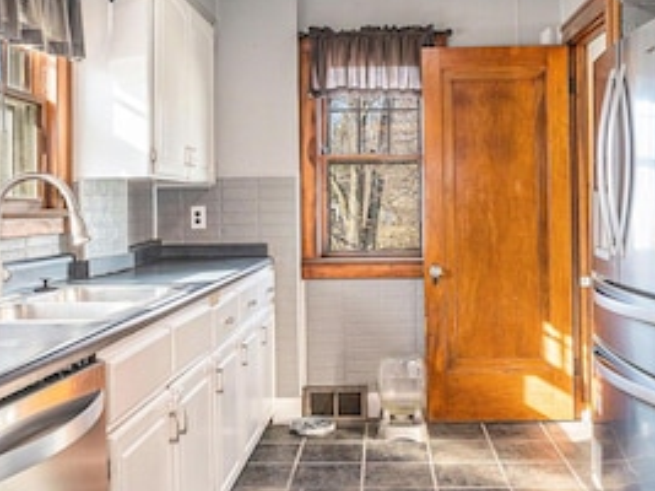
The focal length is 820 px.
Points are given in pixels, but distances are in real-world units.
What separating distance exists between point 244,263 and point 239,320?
2.13ft

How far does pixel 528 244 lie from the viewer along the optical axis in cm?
437

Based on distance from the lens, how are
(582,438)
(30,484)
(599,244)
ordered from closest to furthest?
(30,484)
(599,244)
(582,438)

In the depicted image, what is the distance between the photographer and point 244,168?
4.57 metres

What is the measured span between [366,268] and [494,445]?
1213 mm

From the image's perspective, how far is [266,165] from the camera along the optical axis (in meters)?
4.56

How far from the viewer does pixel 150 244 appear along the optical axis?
4.34 meters

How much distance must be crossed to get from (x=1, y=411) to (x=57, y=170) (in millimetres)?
2038

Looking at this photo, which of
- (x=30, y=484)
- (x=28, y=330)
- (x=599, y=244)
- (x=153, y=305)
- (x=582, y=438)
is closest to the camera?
(x=30, y=484)

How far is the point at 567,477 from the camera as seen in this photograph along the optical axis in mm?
3516

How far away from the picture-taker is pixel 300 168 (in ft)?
15.0

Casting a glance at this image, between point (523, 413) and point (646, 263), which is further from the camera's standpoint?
point (523, 413)

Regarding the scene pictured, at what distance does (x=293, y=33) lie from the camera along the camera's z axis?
4.51 meters

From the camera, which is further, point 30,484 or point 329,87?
point 329,87

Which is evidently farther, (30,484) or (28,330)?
(28,330)

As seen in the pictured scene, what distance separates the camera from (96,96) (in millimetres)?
3323

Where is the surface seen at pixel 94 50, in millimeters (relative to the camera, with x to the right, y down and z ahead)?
(-921, -779, 3305)

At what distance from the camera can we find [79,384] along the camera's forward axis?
1704 millimetres

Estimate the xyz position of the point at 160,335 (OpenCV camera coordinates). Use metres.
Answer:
(-0.45, 0.25, 2.29)

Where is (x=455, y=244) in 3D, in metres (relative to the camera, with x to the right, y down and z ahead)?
(0.70, -0.01, 4.38)

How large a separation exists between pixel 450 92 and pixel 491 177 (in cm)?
52

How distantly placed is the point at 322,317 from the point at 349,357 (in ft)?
0.89

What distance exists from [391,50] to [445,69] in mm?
348
